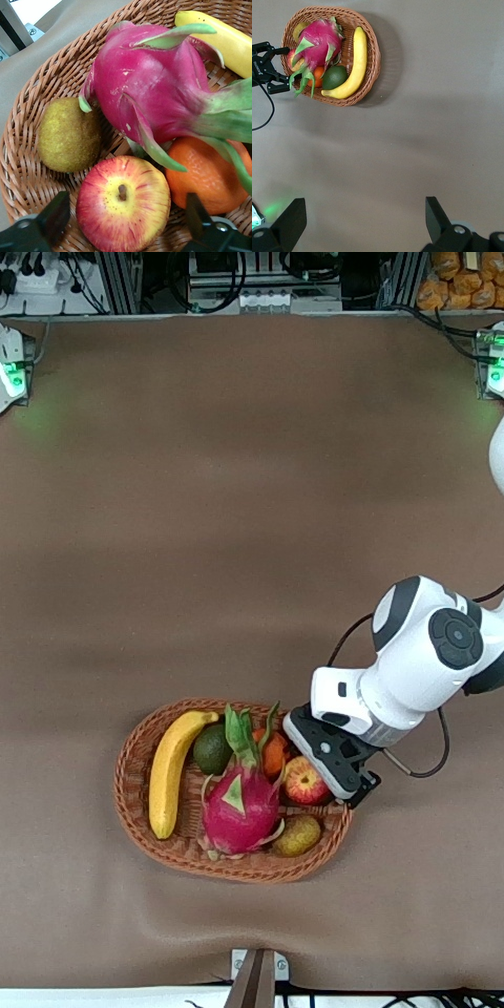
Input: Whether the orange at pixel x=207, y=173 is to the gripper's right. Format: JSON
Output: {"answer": true}
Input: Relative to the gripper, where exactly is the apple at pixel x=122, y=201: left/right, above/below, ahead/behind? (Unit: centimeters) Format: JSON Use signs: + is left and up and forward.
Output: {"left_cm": 0.2, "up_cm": 1.2, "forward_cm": -2.1}
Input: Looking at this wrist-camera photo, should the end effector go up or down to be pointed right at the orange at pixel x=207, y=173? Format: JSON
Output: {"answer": "up"}
